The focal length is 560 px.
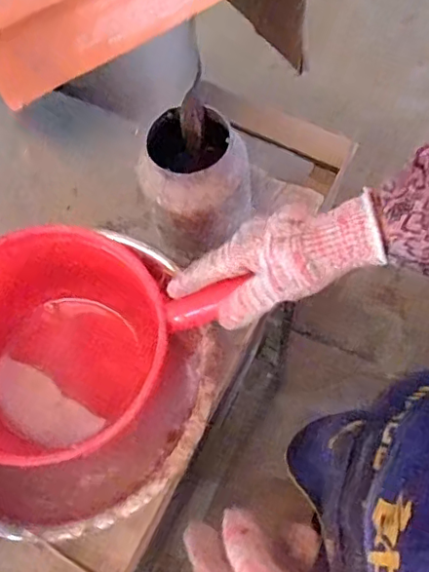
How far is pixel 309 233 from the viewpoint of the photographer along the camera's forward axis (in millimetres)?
421

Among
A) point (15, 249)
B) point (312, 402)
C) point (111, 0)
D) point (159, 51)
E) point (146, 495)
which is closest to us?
point (146, 495)

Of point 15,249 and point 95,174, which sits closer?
point 15,249

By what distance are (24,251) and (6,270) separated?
0.96 inches

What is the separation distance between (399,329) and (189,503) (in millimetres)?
661

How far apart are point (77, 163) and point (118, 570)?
0.463 m

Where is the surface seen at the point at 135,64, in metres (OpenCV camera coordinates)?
(-0.123, -0.341, 0.868)

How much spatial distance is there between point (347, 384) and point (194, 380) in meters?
0.889

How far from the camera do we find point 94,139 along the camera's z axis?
713mm

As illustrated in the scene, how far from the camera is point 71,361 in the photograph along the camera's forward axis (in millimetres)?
586

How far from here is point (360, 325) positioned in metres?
1.418

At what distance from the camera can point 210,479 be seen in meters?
1.183

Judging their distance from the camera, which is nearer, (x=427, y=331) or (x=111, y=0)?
(x=111, y=0)

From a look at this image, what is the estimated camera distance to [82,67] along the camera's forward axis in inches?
23.43

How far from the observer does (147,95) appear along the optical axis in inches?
35.13

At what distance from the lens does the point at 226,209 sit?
21.54 inches

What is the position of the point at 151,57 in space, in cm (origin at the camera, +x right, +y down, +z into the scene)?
(-9.8, -35.3, 87.3)

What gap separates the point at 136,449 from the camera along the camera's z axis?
0.524 meters

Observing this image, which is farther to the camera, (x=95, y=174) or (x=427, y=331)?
(x=427, y=331)

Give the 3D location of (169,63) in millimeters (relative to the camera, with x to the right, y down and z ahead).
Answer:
(-72, -348, 884)

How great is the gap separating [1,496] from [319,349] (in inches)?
38.40

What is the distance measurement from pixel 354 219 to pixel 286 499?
945 millimetres

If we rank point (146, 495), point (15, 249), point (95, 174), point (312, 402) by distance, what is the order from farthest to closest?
point (312, 402) > point (95, 174) > point (15, 249) > point (146, 495)
